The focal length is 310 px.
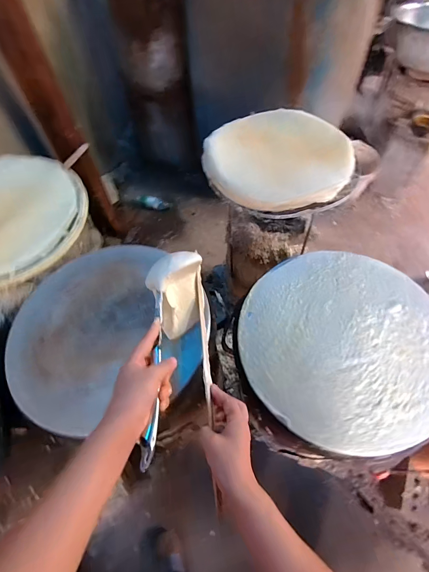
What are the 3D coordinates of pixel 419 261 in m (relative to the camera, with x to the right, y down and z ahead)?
(1.141, -0.138, 1.706)

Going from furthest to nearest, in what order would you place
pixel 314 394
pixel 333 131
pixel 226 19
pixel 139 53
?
pixel 139 53
pixel 226 19
pixel 333 131
pixel 314 394

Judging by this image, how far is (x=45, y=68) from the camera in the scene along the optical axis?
1.123 m

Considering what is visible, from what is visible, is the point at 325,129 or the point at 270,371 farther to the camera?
the point at 325,129

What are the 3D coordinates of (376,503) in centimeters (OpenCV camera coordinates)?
(50.4, 67.5, 95.0)

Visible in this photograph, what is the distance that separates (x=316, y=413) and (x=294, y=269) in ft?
0.921

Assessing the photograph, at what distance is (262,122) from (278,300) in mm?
551

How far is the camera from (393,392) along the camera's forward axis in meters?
0.505

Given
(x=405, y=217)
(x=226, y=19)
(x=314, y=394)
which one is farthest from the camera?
(x=405, y=217)

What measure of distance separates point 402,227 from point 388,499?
4.817 feet

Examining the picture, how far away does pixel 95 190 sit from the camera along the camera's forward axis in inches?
60.52

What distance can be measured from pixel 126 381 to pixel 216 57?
166.6 centimetres

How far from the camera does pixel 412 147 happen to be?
168.9 centimetres

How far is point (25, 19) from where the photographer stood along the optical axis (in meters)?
0.998

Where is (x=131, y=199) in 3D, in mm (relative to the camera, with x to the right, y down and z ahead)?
(-529, -554, 1964)

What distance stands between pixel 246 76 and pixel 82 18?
881 mm

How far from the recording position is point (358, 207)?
6.290ft

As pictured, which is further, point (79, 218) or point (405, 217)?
point (405, 217)

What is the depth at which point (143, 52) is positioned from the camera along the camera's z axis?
1614 mm

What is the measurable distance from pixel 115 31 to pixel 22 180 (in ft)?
4.250

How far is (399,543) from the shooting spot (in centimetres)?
103.9

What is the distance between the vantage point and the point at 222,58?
1.478 m
